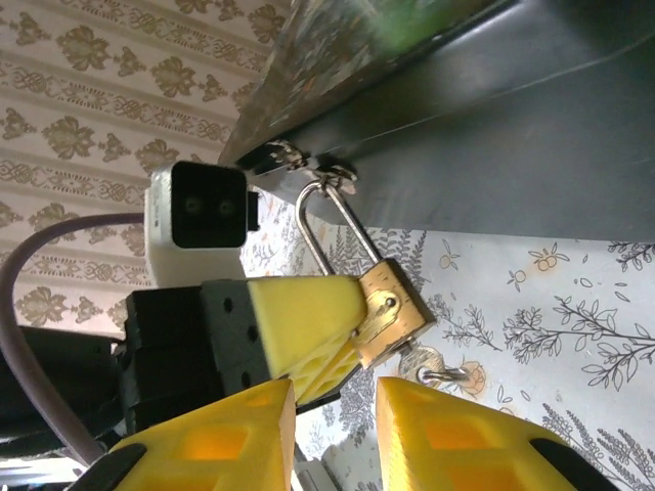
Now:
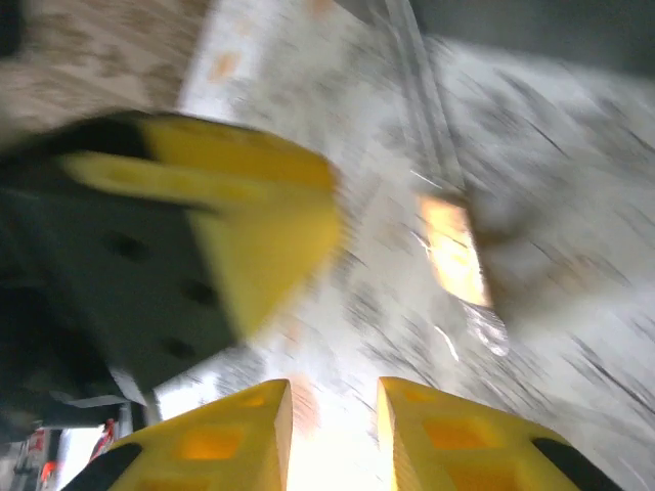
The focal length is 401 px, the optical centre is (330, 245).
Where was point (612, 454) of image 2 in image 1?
[580, 349]
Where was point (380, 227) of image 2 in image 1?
[440, 260]
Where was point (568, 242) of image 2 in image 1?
[543, 249]
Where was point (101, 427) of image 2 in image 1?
hidden
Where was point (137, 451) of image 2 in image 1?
on the gripper
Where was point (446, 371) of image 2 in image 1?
[495, 334]
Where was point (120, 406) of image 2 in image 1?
hidden
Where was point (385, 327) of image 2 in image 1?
[455, 319]
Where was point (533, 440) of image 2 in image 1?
on the gripper
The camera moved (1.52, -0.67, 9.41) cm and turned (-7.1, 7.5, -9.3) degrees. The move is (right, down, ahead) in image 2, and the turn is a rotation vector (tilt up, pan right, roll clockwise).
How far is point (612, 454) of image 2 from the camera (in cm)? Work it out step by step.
In image 1: (580, 349)
Lens distortion: small
With the camera's turn undone = (580, 349) rotated by (7.1, -7.5, 9.3) degrees = (493, 324)
Disparity in y = 324 - 454 = -130 px
Pixels from centre = 324 - 245 = 79 px
Depth = (focal length · move down - pixels from centre · move ahead) / disparity = (401 · (-0.67) - 79 · 9.41) / (-130) = (-268.67 - 743.39) / (-130) = -1012.06 / (-130) = 7.8 cm
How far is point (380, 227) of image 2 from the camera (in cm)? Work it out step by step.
In image 1: (440, 260)
Lens distortion: small
With the camera's turn undone = (440, 260) rotated by (7.1, -7.5, 9.3) degrees = (386, 224)
Disparity in x = 386 - 380 = 6 px, too small to triangulate
Depth by eye ≈ 14.9 cm
